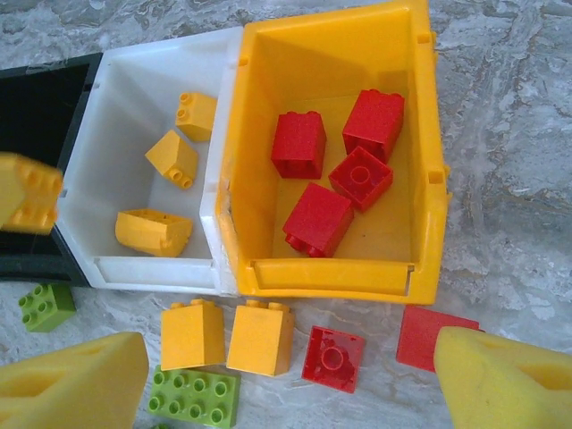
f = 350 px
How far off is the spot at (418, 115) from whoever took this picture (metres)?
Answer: about 0.19 metres
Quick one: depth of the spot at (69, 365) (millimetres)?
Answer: about 72 millimetres
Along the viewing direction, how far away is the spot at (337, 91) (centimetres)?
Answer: about 28 centimetres
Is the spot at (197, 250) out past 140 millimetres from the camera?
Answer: yes
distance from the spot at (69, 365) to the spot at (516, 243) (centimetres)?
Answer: about 24 centimetres
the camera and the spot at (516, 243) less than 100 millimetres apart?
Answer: no
